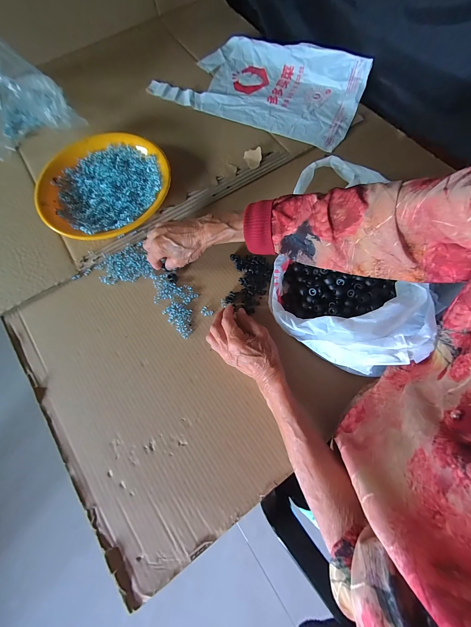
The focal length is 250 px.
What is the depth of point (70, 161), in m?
0.450
